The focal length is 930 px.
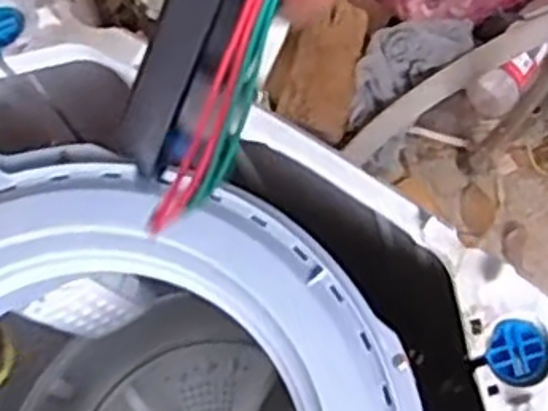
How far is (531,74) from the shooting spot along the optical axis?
45.99 inches

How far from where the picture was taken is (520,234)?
45.92 inches

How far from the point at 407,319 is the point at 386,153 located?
0.218 m

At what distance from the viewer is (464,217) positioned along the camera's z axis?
1.209 meters

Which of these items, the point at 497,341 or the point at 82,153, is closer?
the point at 497,341

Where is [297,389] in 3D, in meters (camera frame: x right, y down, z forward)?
(0.014, 0.107, 0.551)

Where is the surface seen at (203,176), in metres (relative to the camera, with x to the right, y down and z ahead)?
(-0.022, -0.010, 0.304)

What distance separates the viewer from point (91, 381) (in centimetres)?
90.9

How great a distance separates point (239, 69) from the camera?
11.59 inches

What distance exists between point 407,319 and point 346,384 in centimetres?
62.5

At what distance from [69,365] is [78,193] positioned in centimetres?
35.0

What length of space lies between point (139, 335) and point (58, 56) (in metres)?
0.387

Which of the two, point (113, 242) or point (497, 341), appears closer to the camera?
point (497, 341)

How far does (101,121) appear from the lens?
69.7 cm

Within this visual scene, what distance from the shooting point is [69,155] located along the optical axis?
594 mm

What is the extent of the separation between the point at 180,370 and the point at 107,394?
0.070m

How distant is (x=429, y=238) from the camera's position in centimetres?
51.2

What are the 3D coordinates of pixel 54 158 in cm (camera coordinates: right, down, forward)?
(-13.3, -2.9, 59.6)

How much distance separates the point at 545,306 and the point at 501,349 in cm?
3.4

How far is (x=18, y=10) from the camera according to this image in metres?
0.601
